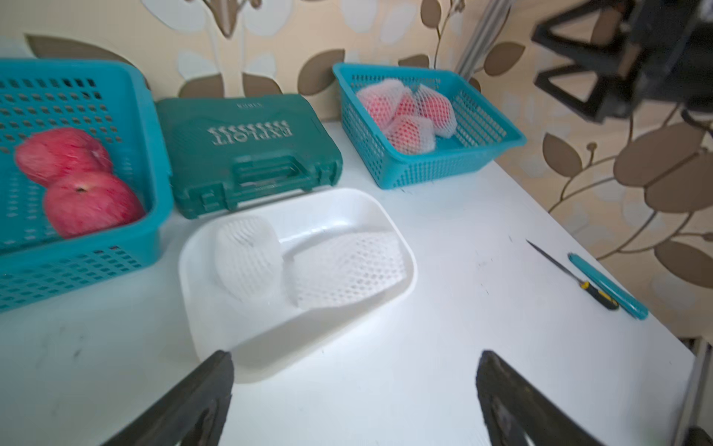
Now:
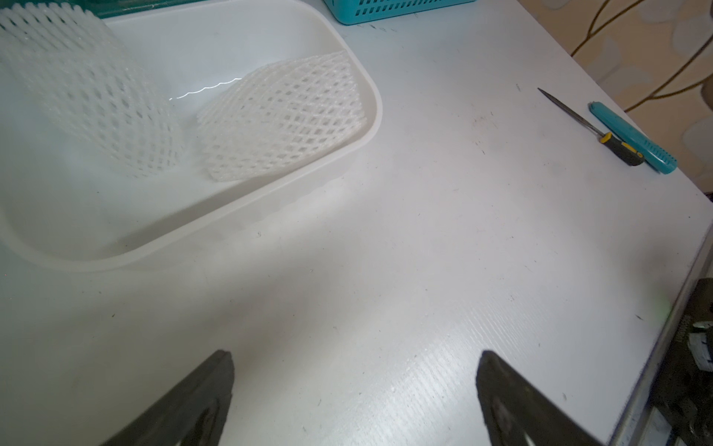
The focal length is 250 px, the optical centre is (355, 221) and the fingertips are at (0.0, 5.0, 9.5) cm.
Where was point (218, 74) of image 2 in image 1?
[304, 228]
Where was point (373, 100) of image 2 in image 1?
[411, 263]
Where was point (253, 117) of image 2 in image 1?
[333, 270]
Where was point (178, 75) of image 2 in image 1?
[282, 230]
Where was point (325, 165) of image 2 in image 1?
[380, 309]
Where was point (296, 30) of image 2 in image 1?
[359, 206]
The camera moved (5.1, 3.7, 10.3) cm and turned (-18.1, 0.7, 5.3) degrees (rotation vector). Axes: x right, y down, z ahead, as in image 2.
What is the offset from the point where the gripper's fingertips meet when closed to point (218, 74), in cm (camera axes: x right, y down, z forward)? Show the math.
Same point in image 1: (304, 228)
Lens distortion: small
Corrected for the turn = (304, 228) rotated by (18.1, -0.7, -5.3) degrees = (296, 152)
Disparity in x = 296 - 218 = 78 px
Pixels from centre = 296 - 355 = -59 px
Depth = (focal length · move right - pixels from centre · move ahead) / disparity = (250 · 5.1 - (-59) · 10.3) / 78 = (1275 - (-607.7)) / 78 = 1882.7 / 78 = 24.1 cm
Right of the camera ≈ -13.3 cm
Down from the camera ≈ -13.2 cm
From the fingertips = (right, down, depth) - fingertips = (-13.3, -13.2, 24.1) - (0.0, 5.0, 9.5) = (-13.3, -18.2, 14.6) cm
Between the fingers? no
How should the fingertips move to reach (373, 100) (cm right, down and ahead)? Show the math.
Same point in image 1: (411, 263)
Lens distortion: small, but non-square pixels can throw off triangulation
Depth by eye ≈ 20.7 cm
Right of the camera ≈ 1.5 cm
Down from the camera ≈ -9.4 cm
From the fingertips = (right, down, depth) - fingertips = (1.5, -9.4, 20.7) - (0.0, 5.0, 9.5) = (1.5, -14.4, 11.2) cm
Between the fingers? no
